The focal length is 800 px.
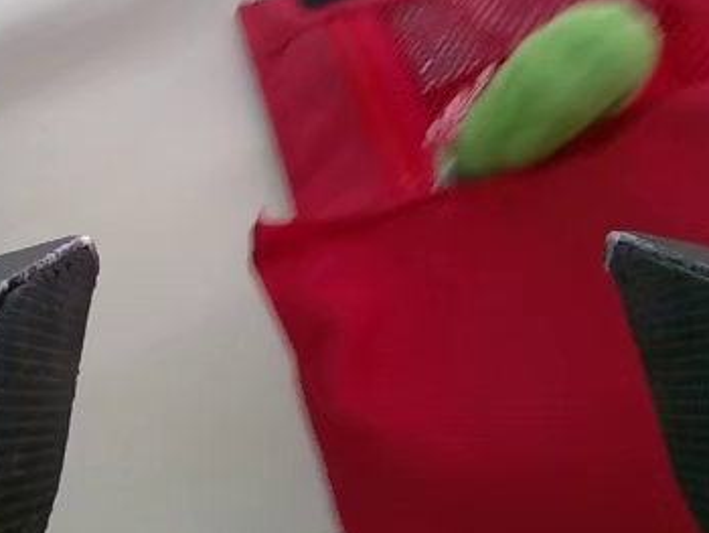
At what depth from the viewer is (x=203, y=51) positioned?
1.120 ft

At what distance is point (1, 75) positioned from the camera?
0.37 m

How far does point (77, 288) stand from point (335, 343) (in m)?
0.08

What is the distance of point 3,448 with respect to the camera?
0.07m

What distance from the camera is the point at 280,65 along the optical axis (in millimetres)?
317

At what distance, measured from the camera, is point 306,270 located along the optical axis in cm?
19.0

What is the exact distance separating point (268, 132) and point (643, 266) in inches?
8.63

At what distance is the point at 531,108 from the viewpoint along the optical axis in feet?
0.64

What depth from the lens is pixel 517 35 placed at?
0.28 m

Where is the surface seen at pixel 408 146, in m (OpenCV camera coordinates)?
(0.017, -0.040, 0.266)

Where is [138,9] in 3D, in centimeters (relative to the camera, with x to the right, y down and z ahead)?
(-10.7, -12.8, 37.5)

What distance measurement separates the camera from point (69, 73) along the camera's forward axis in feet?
1.17

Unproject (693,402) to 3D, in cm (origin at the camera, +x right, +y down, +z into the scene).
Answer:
(3.6, 1.4, 8.9)

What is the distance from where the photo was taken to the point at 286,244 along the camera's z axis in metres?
0.20

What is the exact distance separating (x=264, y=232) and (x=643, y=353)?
0.392ft

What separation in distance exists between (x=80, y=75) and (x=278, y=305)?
0.22 m

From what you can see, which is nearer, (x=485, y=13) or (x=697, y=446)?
(x=697, y=446)

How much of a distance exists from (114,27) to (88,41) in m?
0.01

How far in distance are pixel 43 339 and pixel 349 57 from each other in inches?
9.58
